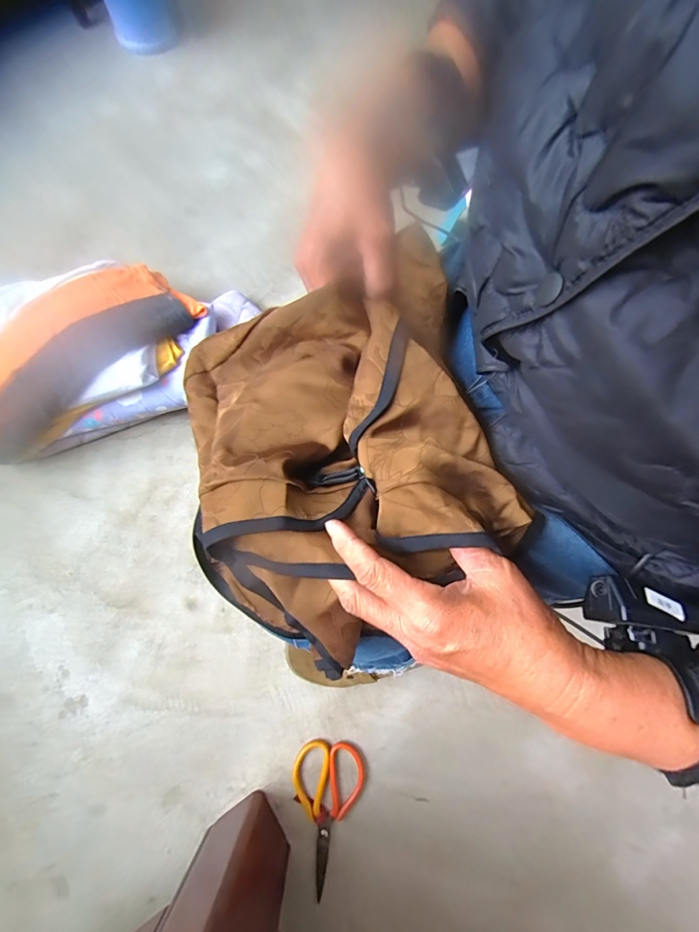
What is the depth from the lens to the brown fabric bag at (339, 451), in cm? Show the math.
Opposite edges: (190, 355), (354, 653)
Actual size parallel to the image plane ≈ 26.0 cm
Size in pixels = sqrt((354 - 190)^2 + (653 - 355)^2) = 340 px
Focal length ≈ 380 px
Depth = focal length * actual size / size in pixels = 380 * 26.0 / 340 = 29.1 cm
